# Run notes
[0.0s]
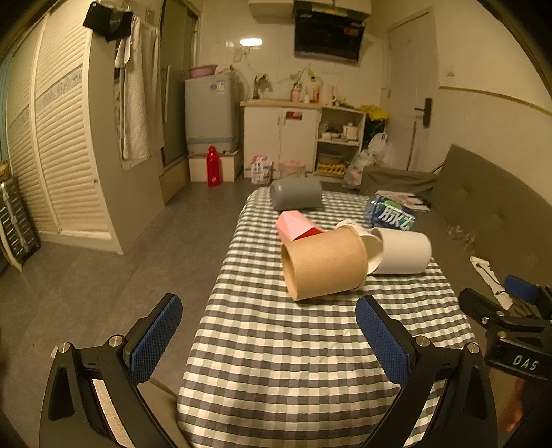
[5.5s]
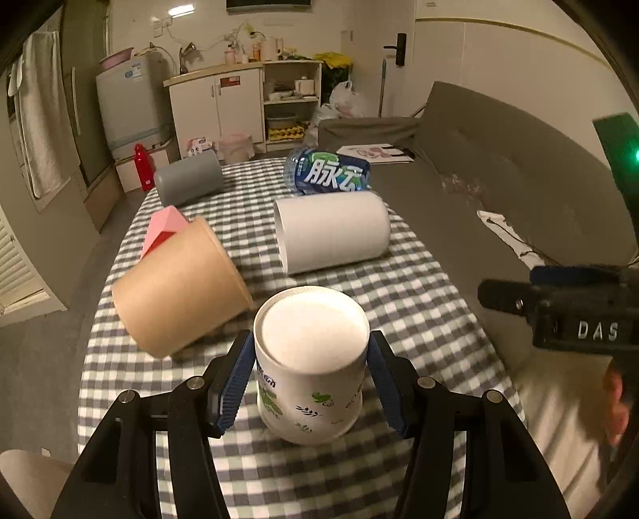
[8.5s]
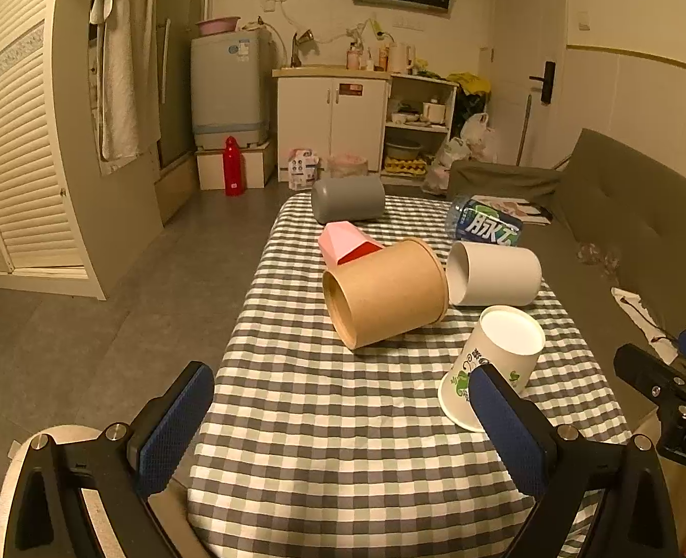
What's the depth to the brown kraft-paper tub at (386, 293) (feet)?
0.8ft
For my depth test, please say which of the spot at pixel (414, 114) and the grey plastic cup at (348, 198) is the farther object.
the spot at pixel (414, 114)
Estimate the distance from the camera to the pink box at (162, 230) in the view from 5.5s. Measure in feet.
0.6ft
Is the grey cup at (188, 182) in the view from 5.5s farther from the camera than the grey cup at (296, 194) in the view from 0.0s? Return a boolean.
false
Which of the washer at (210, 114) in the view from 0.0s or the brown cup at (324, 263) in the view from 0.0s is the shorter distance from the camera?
the brown cup
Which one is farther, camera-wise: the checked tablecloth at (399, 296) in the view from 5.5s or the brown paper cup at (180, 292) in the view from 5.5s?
the checked tablecloth
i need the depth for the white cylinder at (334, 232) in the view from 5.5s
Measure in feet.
0.7ft
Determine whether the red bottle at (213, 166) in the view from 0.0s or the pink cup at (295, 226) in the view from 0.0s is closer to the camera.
the pink cup
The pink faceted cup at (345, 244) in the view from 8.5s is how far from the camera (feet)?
1.0ft
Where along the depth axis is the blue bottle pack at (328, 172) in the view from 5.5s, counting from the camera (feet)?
1.0ft
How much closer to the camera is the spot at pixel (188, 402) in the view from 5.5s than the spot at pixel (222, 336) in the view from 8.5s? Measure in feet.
2.8ft
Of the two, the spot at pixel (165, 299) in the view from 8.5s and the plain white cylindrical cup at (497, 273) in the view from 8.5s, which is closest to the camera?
the plain white cylindrical cup at (497, 273) in the view from 8.5s
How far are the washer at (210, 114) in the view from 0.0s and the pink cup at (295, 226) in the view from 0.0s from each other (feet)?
5.9ft
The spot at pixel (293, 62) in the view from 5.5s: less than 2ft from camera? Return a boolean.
false
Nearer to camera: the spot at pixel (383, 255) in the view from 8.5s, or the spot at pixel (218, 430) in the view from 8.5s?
the spot at pixel (218, 430) in the view from 8.5s
